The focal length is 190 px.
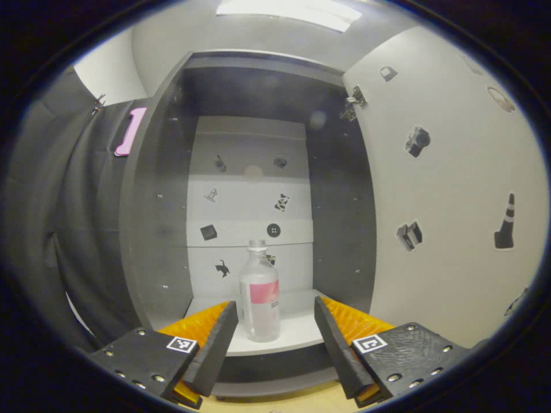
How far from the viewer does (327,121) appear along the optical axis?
0.448 meters

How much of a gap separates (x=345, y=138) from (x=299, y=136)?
0.269m

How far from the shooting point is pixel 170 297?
254 millimetres

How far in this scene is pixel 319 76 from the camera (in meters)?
0.323

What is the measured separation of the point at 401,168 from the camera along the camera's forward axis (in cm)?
22.0

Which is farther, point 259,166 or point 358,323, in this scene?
point 259,166

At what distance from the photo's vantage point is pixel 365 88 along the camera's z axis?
0.849ft

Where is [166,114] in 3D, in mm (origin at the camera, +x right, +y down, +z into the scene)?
(-184, -177, 231)

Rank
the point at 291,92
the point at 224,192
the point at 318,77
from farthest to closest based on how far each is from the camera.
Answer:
the point at 224,192, the point at 291,92, the point at 318,77

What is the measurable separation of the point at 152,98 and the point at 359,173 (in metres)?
0.406

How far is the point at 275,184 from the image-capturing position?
0.557 m

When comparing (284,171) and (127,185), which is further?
(284,171)

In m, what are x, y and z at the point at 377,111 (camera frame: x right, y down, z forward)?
(0.180, -0.192, 0.247)

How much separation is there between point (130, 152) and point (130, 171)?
3.0 cm

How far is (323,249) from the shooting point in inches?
18.97

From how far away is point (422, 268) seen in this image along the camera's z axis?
17.3 cm

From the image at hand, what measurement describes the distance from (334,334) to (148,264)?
240 millimetres
